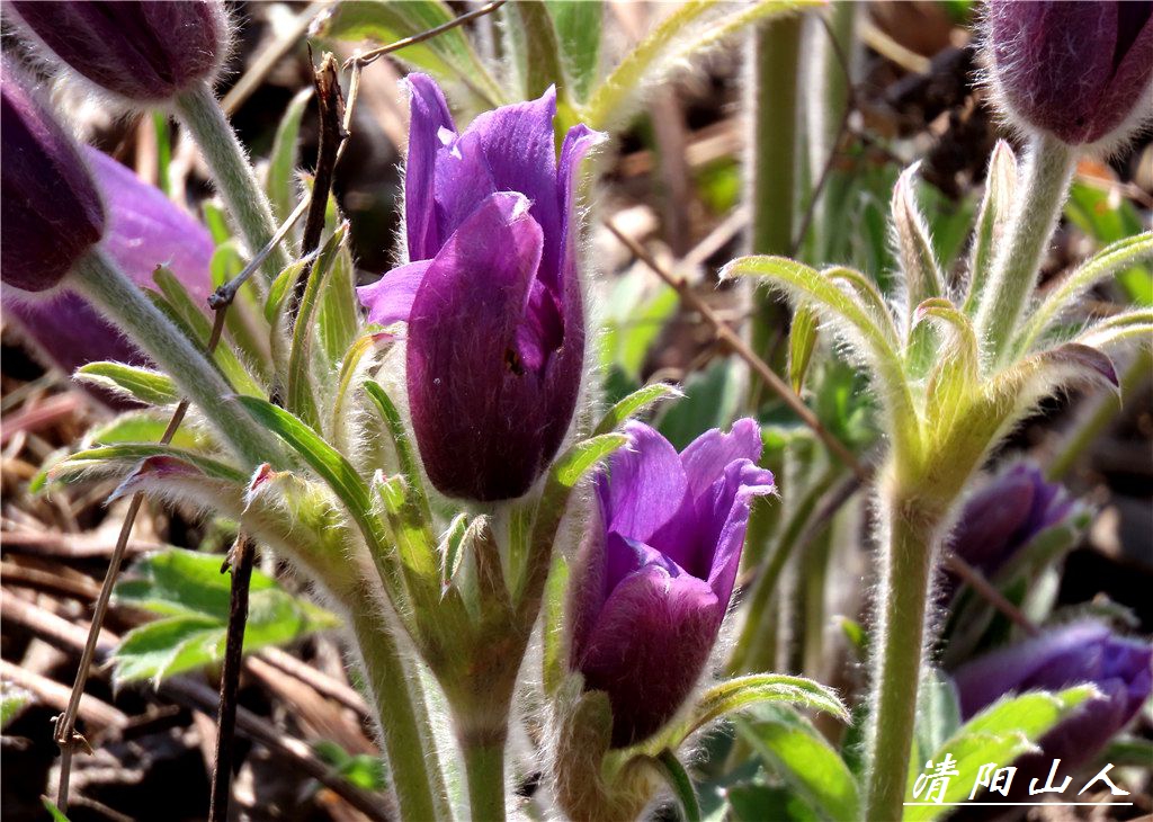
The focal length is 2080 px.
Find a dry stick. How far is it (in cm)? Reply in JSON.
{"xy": [742, 351], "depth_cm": 28.0}
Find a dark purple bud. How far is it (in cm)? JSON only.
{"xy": [486, 292], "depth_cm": 18.7}
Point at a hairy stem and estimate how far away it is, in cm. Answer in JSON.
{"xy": [899, 650], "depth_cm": 22.4}
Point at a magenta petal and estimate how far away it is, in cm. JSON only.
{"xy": [479, 356], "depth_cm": 18.9}
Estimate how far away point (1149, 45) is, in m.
0.20
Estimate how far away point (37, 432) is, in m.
0.34
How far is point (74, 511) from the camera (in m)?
0.32
